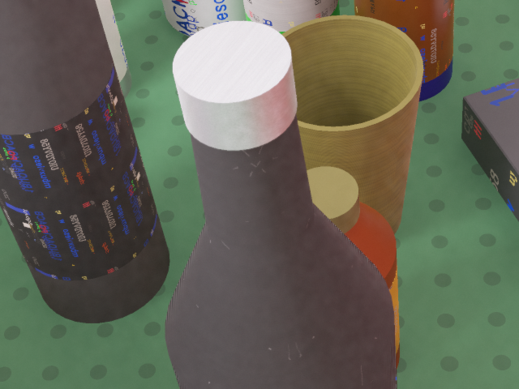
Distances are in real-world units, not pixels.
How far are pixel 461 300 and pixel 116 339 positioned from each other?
0.608ft

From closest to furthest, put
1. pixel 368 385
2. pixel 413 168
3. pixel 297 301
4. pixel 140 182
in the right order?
pixel 297 301 < pixel 368 385 < pixel 140 182 < pixel 413 168

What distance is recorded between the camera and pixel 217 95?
266 mm

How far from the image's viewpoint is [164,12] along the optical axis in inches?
29.96

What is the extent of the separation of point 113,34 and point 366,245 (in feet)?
0.881

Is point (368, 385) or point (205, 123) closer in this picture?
point (205, 123)

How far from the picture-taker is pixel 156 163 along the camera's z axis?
66.8 centimetres

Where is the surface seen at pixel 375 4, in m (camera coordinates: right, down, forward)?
(0.067, -0.109, 0.625)

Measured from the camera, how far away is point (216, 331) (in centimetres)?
32.9

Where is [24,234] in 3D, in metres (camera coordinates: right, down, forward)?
(-0.117, 0.020, 0.547)

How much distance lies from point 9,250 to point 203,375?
324 millimetres

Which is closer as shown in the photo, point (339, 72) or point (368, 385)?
point (368, 385)

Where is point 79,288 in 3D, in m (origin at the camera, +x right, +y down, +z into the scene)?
(-0.094, 0.049, 0.571)

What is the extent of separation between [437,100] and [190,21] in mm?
173

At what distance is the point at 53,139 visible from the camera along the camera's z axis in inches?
19.22

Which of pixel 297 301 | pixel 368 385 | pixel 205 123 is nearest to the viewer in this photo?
pixel 205 123

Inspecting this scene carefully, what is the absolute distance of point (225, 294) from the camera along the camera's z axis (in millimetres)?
321

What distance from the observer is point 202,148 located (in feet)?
0.932

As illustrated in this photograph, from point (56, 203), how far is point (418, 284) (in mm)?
200

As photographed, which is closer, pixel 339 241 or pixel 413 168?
pixel 339 241

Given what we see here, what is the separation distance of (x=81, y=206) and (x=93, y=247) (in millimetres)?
32

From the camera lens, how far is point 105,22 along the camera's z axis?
2.173 ft

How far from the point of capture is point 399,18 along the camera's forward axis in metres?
0.625
